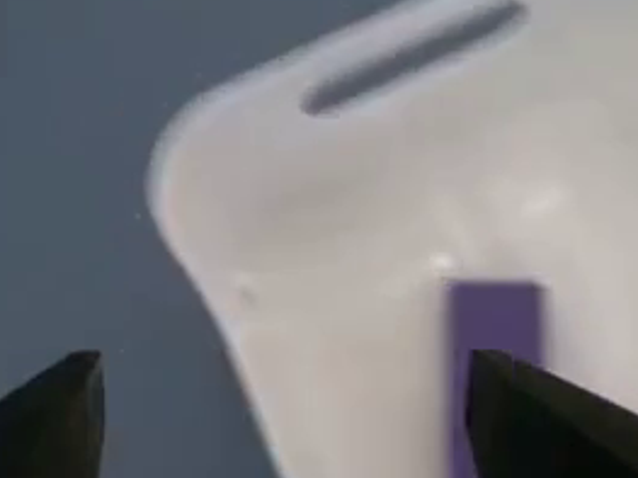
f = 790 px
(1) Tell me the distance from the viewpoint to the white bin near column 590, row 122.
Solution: Approximately 24 centimetres.
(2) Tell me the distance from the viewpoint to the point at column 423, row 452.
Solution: Approximately 22 centimetres.
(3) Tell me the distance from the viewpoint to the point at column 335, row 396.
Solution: Approximately 23 centimetres.
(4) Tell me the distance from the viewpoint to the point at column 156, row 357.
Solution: Approximately 24 centimetres.
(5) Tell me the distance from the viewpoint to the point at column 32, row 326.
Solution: Approximately 24 centimetres.
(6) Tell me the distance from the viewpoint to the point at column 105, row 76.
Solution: Approximately 27 centimetres.
